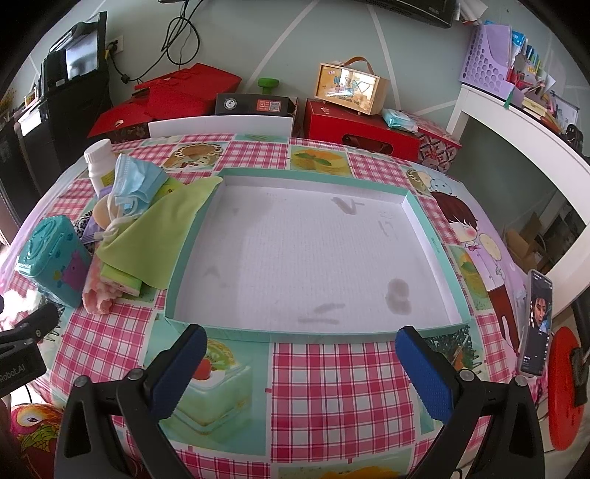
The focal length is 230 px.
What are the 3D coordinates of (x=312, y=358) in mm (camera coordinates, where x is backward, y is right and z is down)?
(-173, 11, 81)

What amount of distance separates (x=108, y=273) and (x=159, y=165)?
0.273 metres

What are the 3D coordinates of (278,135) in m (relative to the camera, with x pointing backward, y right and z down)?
(-0.436, -0.045, -0.268)

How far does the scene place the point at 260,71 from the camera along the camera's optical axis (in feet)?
1.845

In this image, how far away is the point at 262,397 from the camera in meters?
0.148

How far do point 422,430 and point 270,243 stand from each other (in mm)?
242

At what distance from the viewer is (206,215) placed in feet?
0.843

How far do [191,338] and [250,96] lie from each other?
0.540 meters

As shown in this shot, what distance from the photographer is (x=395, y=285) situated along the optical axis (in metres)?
0.228

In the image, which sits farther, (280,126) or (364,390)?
(280,126)

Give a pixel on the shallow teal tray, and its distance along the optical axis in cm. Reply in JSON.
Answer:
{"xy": [420, 217], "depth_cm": 28.3}

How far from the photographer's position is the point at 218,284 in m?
0.203

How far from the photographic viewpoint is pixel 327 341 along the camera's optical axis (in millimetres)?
177

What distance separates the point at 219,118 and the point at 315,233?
41.3cm

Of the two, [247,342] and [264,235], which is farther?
[264,235]

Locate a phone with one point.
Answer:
(537, 321)

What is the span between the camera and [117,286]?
166mm

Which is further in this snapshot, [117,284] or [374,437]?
[117,284]

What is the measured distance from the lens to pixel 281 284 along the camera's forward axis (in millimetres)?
212
